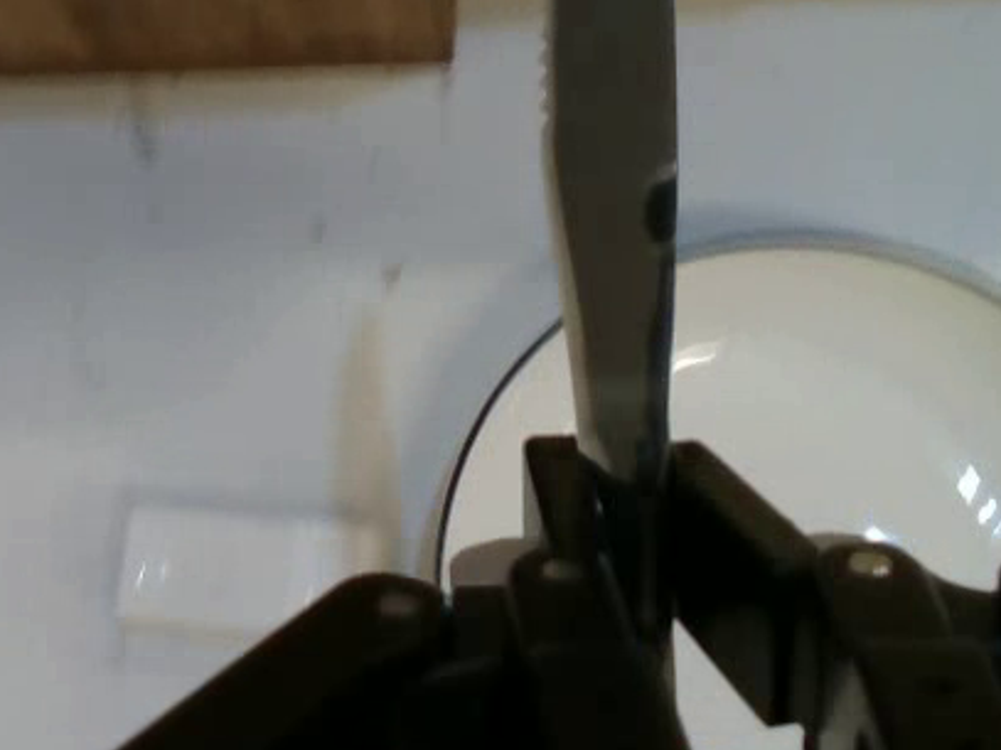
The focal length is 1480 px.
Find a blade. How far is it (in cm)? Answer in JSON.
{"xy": [611, 23], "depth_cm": 15.2}
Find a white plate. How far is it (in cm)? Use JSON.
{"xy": [889, 404], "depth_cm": 40.0}
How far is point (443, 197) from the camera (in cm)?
44.5
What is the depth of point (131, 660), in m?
0.420
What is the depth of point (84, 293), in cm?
45.4
